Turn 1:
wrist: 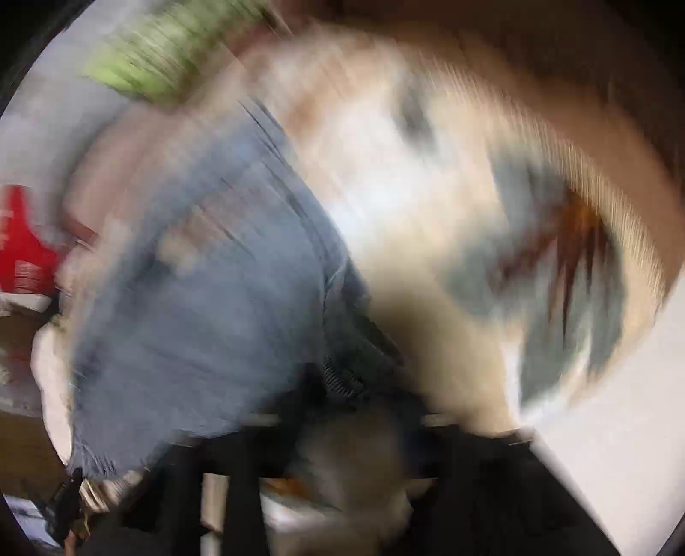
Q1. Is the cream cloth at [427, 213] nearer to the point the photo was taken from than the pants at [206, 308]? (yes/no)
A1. Yes

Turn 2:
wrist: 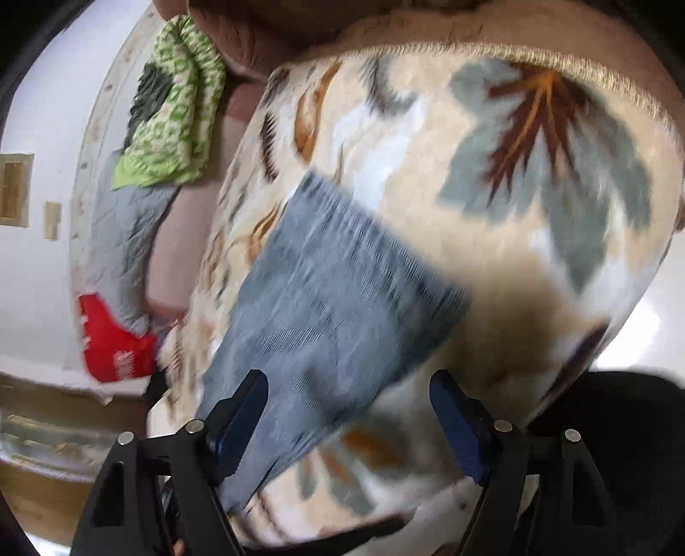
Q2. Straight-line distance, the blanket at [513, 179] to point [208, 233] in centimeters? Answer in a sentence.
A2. I get 74 centimeters.

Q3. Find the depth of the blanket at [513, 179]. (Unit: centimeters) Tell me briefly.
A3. 10 centimeters, roughly.

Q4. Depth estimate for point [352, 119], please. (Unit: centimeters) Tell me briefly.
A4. Roughly 20 centimeters.

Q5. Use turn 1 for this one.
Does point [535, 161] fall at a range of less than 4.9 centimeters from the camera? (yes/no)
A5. No

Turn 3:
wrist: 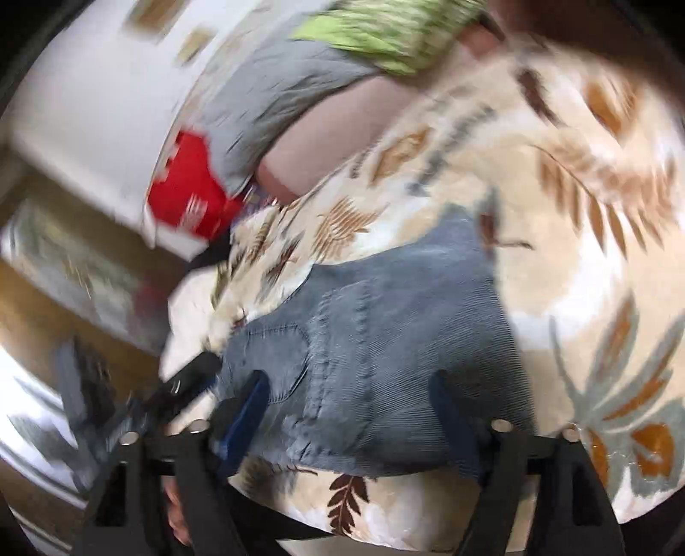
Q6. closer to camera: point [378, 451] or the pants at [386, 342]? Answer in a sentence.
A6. I'd say point [378, 451].

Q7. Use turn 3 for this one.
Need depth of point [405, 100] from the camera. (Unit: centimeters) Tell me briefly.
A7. 47 centimeters, roughly.

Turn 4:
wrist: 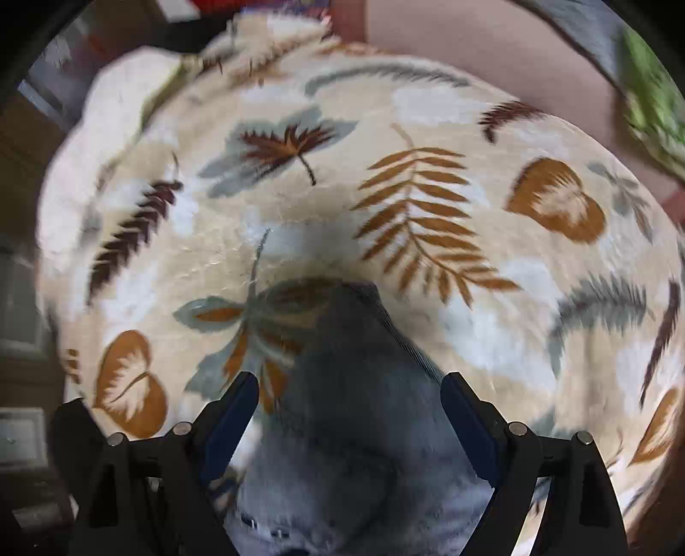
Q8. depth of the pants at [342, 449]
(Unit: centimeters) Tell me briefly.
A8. Looks like 13 centimeters.

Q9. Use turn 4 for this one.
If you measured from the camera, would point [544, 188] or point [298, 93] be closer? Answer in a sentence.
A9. Point [544, 188] is closest.

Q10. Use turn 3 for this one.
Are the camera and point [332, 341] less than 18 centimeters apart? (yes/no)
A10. No

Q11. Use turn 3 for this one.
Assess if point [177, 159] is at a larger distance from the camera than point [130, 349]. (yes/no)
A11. No

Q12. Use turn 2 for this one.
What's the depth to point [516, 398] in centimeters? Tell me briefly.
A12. Estimated at 10 centimeters.

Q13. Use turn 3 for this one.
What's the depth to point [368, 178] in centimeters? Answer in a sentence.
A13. I'd say 43 centimeters.

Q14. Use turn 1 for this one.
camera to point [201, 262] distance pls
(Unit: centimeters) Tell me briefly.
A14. Close to 19 centimeters.

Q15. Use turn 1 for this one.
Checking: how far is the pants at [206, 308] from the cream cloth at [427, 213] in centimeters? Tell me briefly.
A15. Looks like 16 centimeters.

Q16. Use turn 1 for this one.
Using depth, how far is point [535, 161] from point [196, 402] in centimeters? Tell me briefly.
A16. Around 27 centimeters.

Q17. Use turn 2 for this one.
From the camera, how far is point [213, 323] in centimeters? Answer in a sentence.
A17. It's 45 centimeters away.

